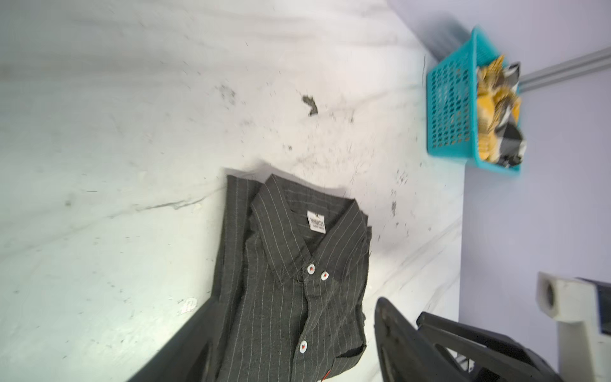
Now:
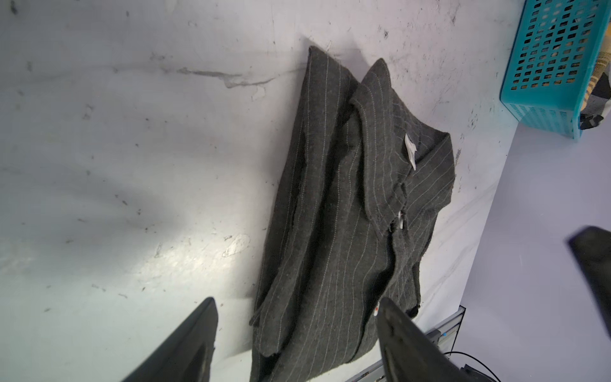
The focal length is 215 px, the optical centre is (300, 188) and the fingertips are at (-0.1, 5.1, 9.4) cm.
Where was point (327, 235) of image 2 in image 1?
[244, 290]
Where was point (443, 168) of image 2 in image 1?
[354, 226]
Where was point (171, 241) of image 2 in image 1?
[141, 307]
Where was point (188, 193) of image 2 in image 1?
[152, 275]
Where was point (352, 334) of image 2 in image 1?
[283, 369]
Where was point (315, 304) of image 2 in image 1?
[235, 338]
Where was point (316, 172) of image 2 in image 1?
[231, 250]
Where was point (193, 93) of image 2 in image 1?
[154, 217]
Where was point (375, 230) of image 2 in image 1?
[291, 282]
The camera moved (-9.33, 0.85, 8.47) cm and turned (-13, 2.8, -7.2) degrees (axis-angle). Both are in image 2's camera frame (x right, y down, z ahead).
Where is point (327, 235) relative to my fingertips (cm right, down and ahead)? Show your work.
Match in image 1: (244, 290)
Lens distortion: small
Corrected for the turn = (244, 290) rotated by (13, -2.8, 7.2) degrees = (228, 229)
Shift in x = 228 - 327 = -99 px
Pixels from centre = 228 - 300 = -72 px
Depth = (focal length · move right - pixels from centre · move ahead) / shift = (215 · (-9.33) - (-72) · 8.47) / (-99) = (-2005.95 - (-609.84)) / (-99) = -1396.11 / (-99) = 14.1 cm
Right of the camera ≈ 1.8 cm
Down from the camera ≈ 2.9 cm
From the fingertips = (right, down, depth) - fingertips = (1.8, 2.9, 14.1) - (-0.1, 5.1, 9.4) = (1.9, -2.2, 4.7) cm
Would closing now pinch that exact spot? no
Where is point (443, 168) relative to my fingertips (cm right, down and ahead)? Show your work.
Match in image 1: (354, 226)
Lens distortion: small
Corrected for the turn = (354, 226) rotated by (13, -2.8, 7.2) degrees = (340, 182)
Shift in x = 340 - 443 = -103 px
Pixels from centre = 340 - 300 = 40 px
Depth = (focal length · move right - pixels from centre · move ahead) / shift = (215 · (-9.33) - 40 · 8.47) / (-103) = (-2005.95 - 338.8) / (-103) = -2344.75 / (-103) = 22.8 cm
Right of the camera = (x - centre x) · depth / focal length = (443 - 300) · 22.8 / 215 = 15.2 cm
Down from the camera = (y - centre y) · depth / focal length = (168 - 188) · 22.8 / 215 = -2.1 cm
From the fingertips = (right, down, depth) - fingertips = (15.2, -2.1, 22.8) - (-0.1, 5.1, 9.4) = (15.3, -7.2, 13.4) cm
Would closing now pinch that exact spot? no
